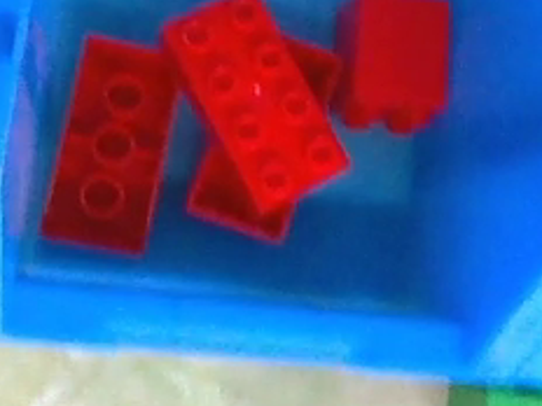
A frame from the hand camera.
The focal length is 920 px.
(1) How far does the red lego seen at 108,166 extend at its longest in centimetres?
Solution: 6.3
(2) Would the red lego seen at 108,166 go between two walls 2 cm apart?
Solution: no
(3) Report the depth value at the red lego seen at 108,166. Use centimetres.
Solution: 28.6
